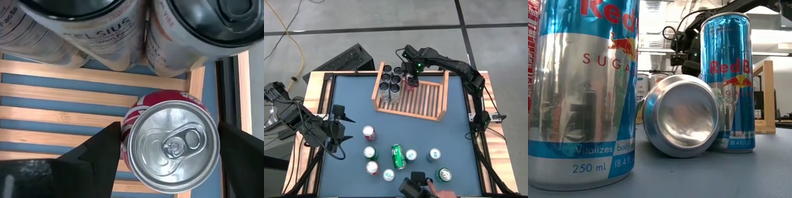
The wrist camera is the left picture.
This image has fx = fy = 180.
> please estimate depth for the upright red can at (171,146)
(Unit: cm) Answer in a sentence.
Its depth is about 9.7 centimeters.
